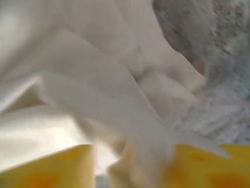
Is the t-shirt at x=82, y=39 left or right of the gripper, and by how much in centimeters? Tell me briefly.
Should be 2.8cm left.

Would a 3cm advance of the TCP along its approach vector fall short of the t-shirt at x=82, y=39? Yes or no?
Yes.

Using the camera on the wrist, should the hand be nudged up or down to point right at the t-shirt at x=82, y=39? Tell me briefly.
Head up to aim at the t-shirt at x=82, y=39.

